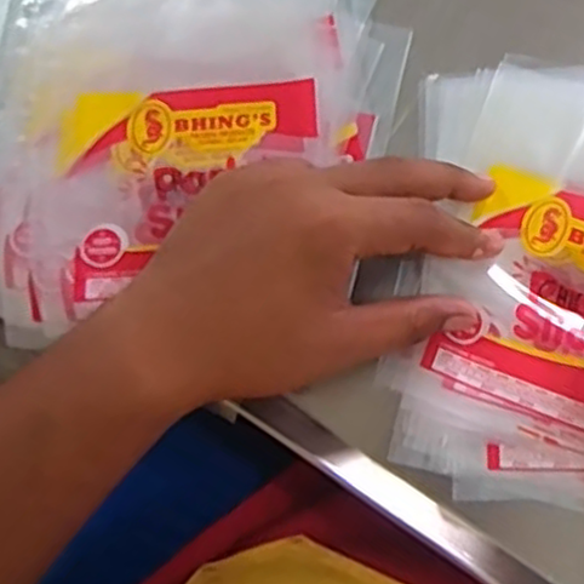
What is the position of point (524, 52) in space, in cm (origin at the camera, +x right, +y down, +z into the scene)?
(12.7, -13.1, 40.9)

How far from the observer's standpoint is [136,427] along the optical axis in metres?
0.38

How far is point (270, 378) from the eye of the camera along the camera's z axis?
36.5cm

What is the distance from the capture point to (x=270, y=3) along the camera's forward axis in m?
0.43

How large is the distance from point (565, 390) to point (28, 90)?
32.4 cm

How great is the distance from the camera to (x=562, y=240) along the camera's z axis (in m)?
0.38

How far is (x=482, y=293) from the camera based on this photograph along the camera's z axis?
0.39m

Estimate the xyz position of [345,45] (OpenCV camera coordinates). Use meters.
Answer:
(0.030, -0.136, 0.422)

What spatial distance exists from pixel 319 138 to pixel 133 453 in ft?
0.58

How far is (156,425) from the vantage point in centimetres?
38.1

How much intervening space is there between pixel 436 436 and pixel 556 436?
0.06m

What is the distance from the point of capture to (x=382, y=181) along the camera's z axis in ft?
1.19

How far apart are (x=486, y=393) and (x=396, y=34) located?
7.80 inches

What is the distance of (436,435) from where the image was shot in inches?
15.28

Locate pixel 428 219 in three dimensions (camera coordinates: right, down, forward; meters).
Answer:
(0.062, -0.033, 0.354)

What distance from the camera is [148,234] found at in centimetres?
43.0

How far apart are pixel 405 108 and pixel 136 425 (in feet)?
0.67
